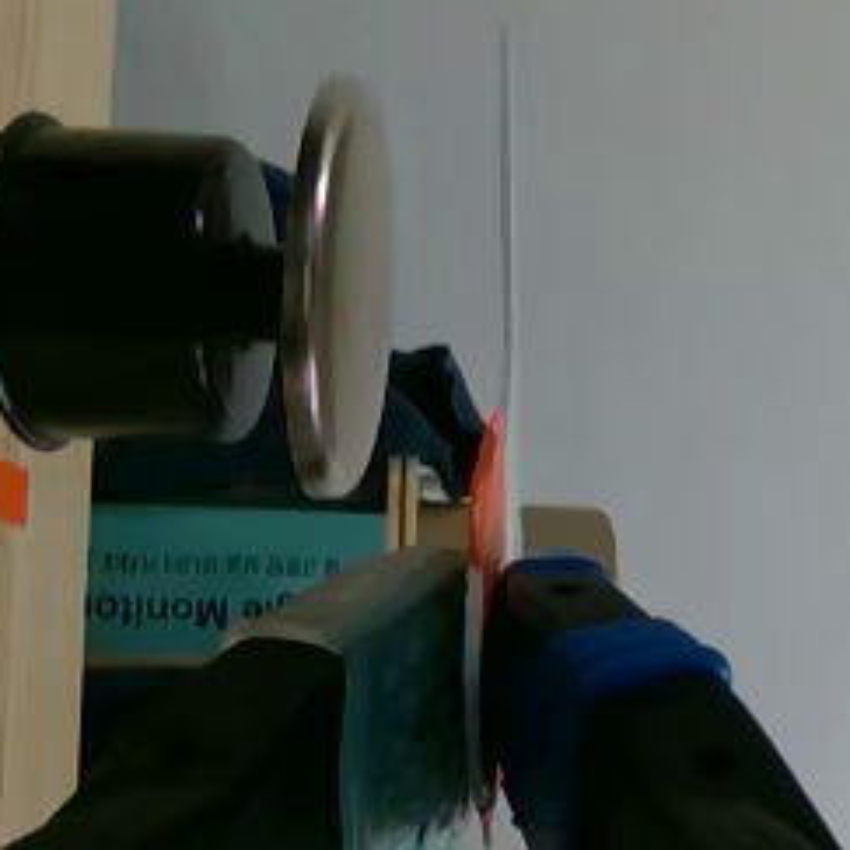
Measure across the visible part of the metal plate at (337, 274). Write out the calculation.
Real size ≈ 4.7 cm
Opposite edges: (335, 78), (335, 494)
Apparent size = 494 - 78 = 416 px
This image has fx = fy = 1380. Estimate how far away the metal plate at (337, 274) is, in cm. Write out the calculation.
Distance = focal length · real size / apparent size = 1380 · 4.7 / 416 = 15.6 cm
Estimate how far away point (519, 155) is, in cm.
97.9
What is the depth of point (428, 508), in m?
0.65
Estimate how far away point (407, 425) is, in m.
0.61
